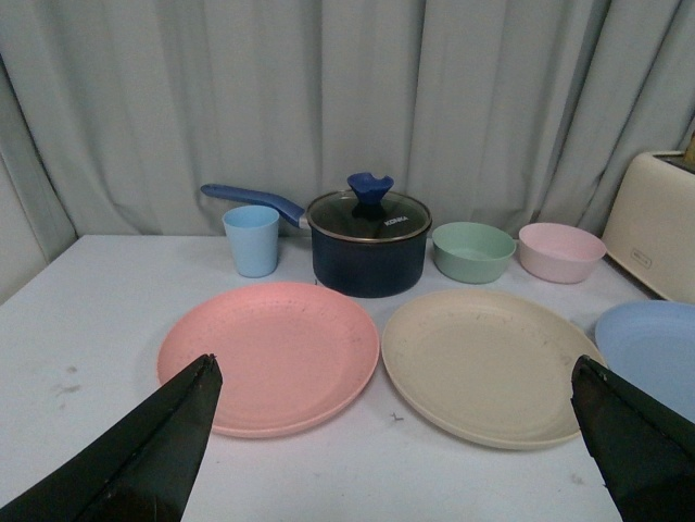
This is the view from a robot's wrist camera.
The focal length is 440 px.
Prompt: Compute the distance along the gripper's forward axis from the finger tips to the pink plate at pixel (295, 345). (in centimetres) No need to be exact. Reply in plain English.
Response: The axial distance from the jaws to the pink plate at pixel (295, 345) is 30 cm.

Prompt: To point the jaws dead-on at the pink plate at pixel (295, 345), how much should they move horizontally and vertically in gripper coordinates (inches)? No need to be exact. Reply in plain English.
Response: In gripper coordinates, pointing the fingers straight at the pink plate at pixel (295, 345) calls for a shift of 3 in left and 10 in down.

